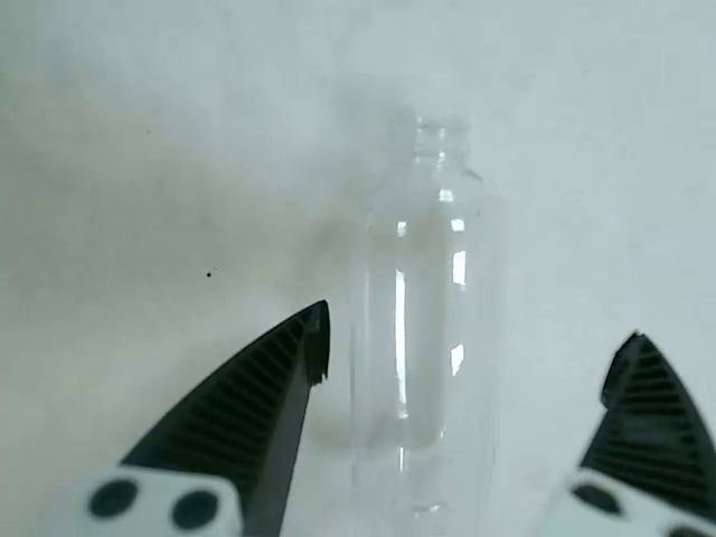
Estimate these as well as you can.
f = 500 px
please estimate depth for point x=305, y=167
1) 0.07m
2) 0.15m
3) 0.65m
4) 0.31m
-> 2) 0.15m
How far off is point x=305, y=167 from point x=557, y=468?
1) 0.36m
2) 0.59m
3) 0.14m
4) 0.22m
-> 3) 0.14m
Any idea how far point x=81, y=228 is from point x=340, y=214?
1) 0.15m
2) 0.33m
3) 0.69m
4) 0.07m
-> 4) 0.07m
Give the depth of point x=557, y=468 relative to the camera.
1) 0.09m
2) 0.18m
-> 2) 0.18m
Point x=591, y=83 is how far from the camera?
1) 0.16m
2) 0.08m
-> 1) 0.16m
